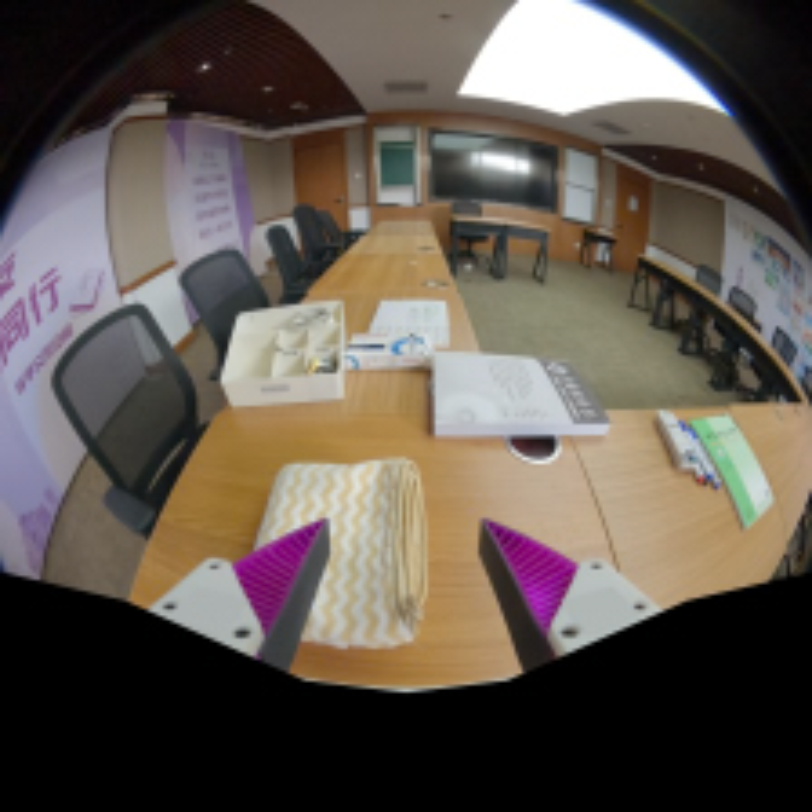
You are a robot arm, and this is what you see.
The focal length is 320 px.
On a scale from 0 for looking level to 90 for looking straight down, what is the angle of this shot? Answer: 39 degrees
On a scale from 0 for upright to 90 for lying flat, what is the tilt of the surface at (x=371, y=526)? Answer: 88 degrees
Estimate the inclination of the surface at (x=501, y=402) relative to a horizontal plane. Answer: 1 degree
